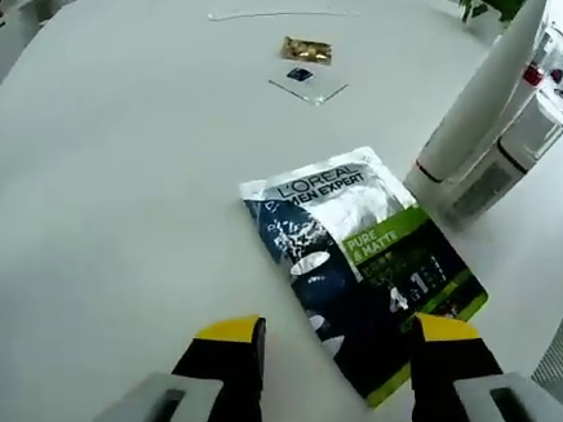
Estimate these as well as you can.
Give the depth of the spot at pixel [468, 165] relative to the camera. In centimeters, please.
Somewhere near 14.8 centimeters.
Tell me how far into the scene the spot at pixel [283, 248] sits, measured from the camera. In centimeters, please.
I'd estimate 16.5 centimeters.
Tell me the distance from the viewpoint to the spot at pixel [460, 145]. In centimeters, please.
About 13.9 centimeters.
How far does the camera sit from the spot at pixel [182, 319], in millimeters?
Around 143 millimeters.
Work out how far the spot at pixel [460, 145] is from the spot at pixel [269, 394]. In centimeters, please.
Around 18.5 centimeters.
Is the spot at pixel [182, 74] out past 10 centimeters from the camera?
Yes.
